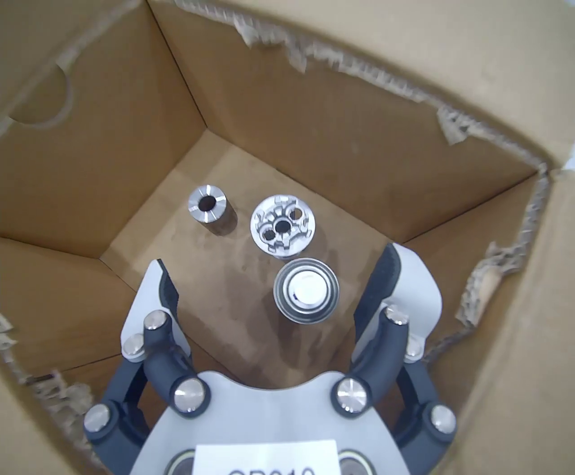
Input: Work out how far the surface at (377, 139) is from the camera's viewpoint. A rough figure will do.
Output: Roughly 14 cm
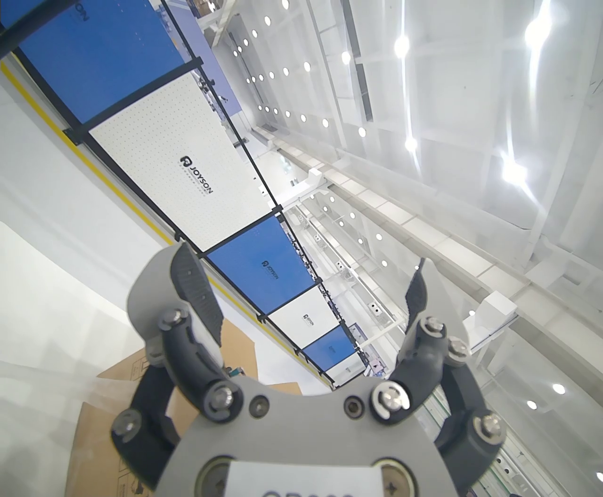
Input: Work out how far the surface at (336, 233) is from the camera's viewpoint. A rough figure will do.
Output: Roughly 872 cm
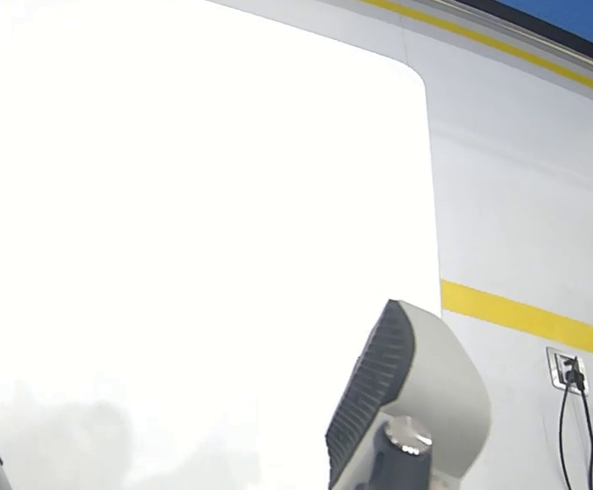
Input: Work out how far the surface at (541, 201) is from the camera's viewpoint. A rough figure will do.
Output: Roughly 168 cm
